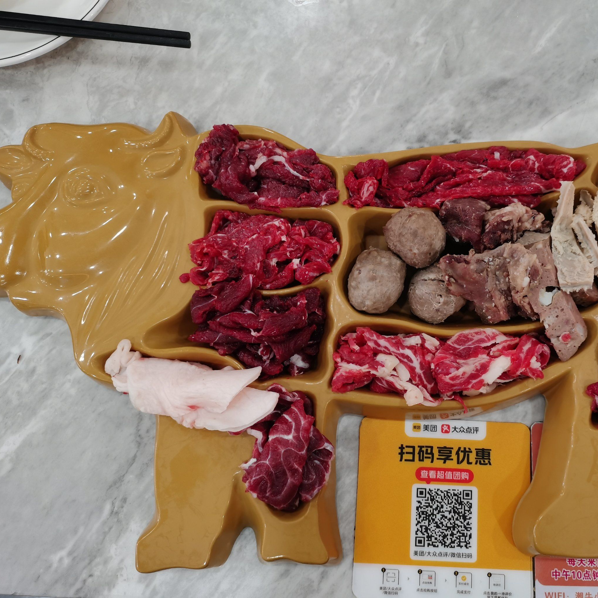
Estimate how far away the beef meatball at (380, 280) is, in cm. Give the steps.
Opposite edges: (376, 248), (376, 313)
Physical size ≈ 4.0 cm
Size in pixels = 313 - 248 = 65 px
Focal length ≈ 620 px
Depth = focal length · physical size / size in pixels = 620 · 4.0 / 65 = 38.2 cm
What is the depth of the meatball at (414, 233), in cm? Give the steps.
Opposite edges: (383, 233), (445, 233)
Physical size ≈ 3.8 cm
Size in pixels = 445 - 383 = 62 px
Depth = focal length · physical size / size in pixels = 620 · 3.8 / 62 = 38.0 cm
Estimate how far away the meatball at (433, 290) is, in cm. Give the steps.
Opposite edges: (414, 274), (447, 317)
Physical size ≈ 3.3 cm
Size in pixels = √((447 - 414)² + (317 - 274)²) = 54 px
Depth = focal length · physical size / size in pixels = 620 · 3.3 / 54 = 37.9 cm
